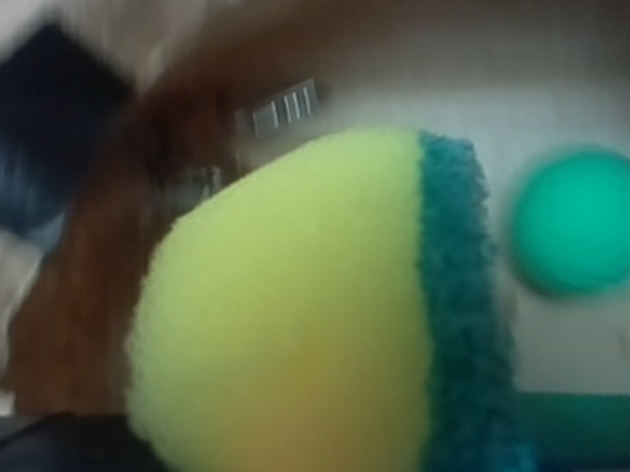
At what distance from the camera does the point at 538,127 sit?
178 millimetres

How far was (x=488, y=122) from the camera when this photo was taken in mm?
182

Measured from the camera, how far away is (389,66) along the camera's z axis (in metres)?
0.183

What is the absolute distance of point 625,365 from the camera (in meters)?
0.173

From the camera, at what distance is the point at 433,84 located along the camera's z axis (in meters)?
0.184

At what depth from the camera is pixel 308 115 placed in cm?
19.4

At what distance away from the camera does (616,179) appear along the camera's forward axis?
16.6 cm

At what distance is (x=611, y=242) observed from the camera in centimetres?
16.6

